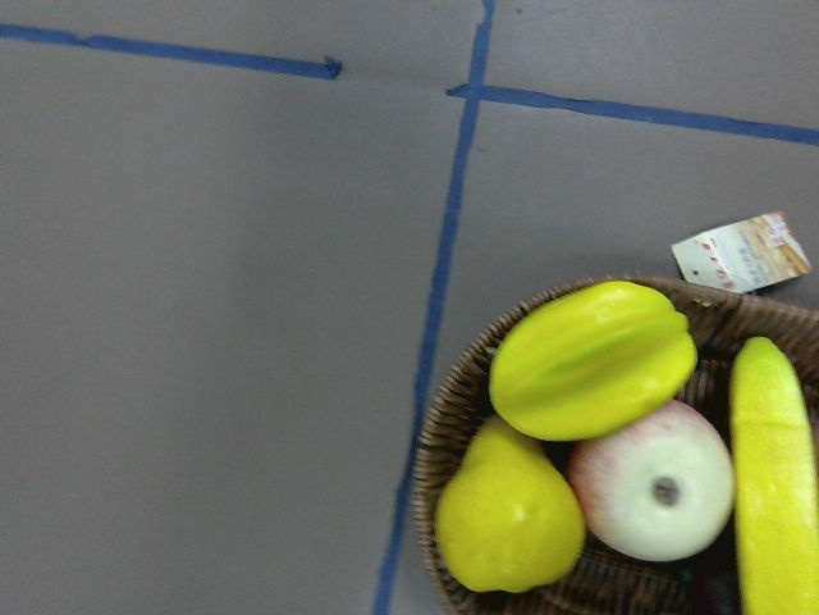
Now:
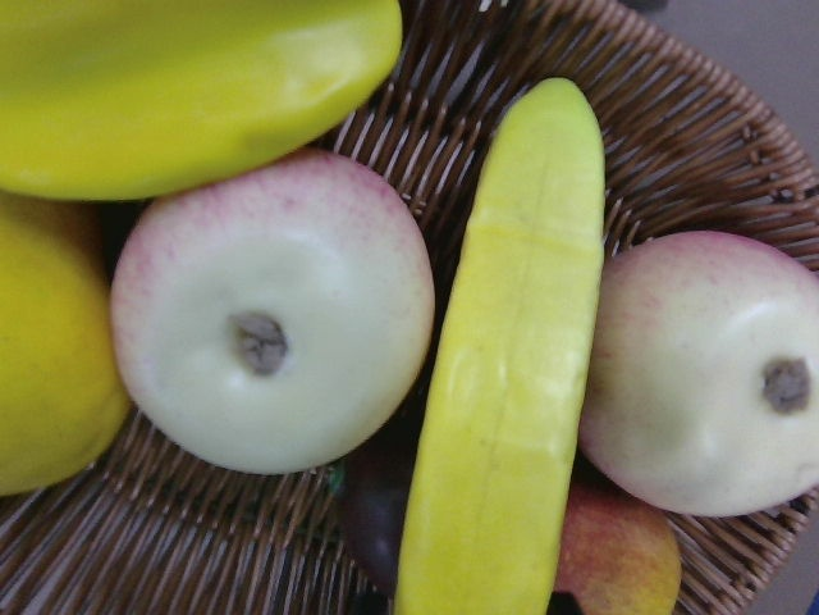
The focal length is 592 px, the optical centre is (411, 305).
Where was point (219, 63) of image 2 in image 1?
[631, 377]
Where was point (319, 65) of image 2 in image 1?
[668, 369]
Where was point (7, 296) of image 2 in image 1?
[552, 484]
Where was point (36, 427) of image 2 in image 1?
[573, 542]
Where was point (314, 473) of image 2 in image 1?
[659, 580]
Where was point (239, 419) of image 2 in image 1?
[663, 528]
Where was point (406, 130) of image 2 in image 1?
hidden
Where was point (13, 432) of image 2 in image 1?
[568, 544]
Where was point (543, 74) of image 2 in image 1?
[748, 335]
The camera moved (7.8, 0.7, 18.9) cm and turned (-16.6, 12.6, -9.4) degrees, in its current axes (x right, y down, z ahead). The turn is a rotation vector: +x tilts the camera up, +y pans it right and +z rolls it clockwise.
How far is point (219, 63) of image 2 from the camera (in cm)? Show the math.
Match in image 1: (631, 377)
Lens distortion: small
Without the rotation = (631, 377) rotated by (16.6, -12.6, 9.4) degrees = (492, 228)
Parallax in x = 492 − 219 = 273 px
Pixels from centre = 492 − 411 = 81 px
Depth = (focal length × move right − pixels from centre × move ahead) / parallax = (592 × 7.8 − 81 × 18.9) / 273 = (4617.6 − 1530.9) / 273 = 3086.7 / 273 = 11.3 cm
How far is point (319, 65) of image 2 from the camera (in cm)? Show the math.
Match in image 1: (668, 369)
Lens distortion: small
Without the rotation = (668, 369) rotated by (16.6, -12.6, 9.4) degrees = (526, 226)
Parallax in x = 526 − 319 = 207 px
Pixels from centre = 526 − 411 = 115 px
Depth = (focal length × move right − pixels from centre × move ahead) / parallax = (592 × 7.8 − 115 × 18.9) / 207 = (4617.6 − 2173.5) / 207 = 2444.1 / 207 = 11.8 cm
